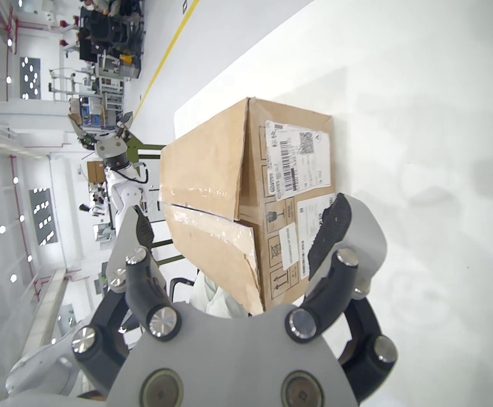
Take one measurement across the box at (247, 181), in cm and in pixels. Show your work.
Actual size ~ 23.4 cm
Edges: (247, 98), (247, 309)
Size in pixels = 309 - 98 = 211 px
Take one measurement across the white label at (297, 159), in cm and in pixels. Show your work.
Actual size ~ 7.6 cm
Edges: (297, 127), (299, 193)
Size in pixels = sqrt((299 - 297)**2 + (193 - 127)**2) = 66 px
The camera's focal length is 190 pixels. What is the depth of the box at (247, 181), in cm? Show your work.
Depth = focal length * actual size / size in pixels = 190 * 23.4 / 211 = 21.1 cm
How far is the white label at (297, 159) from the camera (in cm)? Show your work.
Depth = focal length * actual size / size in pixels = 190 * 7.6 / 66 = 21.9 cm
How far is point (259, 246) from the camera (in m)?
0.19
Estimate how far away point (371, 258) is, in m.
0.08
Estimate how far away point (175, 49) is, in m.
2.23
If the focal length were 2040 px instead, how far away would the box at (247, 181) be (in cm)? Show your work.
Depth = focal length * actual size / size in pixels = 2040 * 23.4 / 211 = 226.2 cm
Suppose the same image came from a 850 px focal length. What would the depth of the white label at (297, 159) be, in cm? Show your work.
Depth = focal length * actual size / size in pixels = 850 * 7.6 / 66 = 97.9 cm
